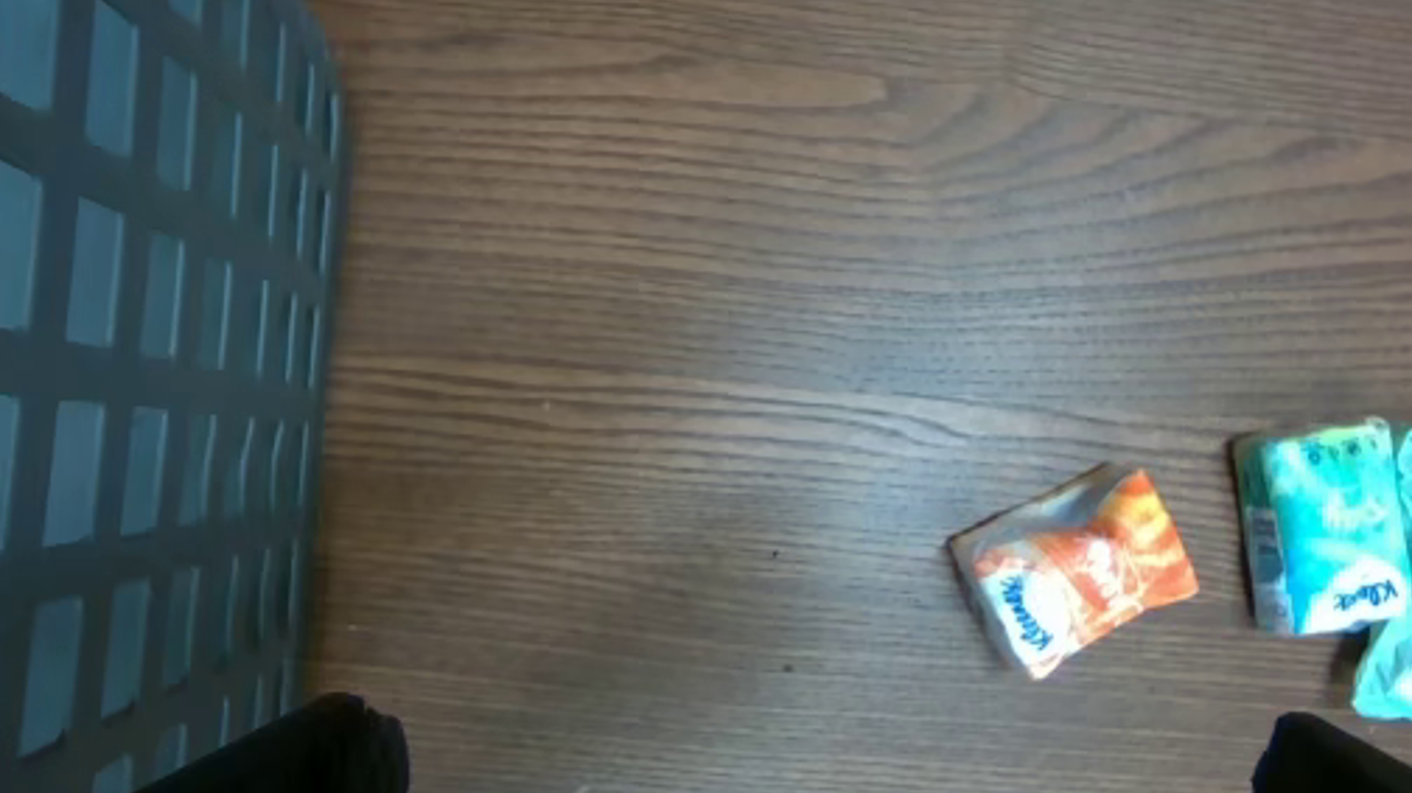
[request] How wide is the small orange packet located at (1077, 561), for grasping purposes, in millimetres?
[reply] I'd estimate 53 mm.
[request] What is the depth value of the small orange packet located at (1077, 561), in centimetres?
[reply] I'd say 31.6 cm.
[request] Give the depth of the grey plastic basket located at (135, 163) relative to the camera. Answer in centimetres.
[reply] Around 17.8 cm.
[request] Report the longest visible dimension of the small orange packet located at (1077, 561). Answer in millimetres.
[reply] Estimated 76 mm.
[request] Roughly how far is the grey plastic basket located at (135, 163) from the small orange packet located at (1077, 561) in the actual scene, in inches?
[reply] It comes to 11.1 in.
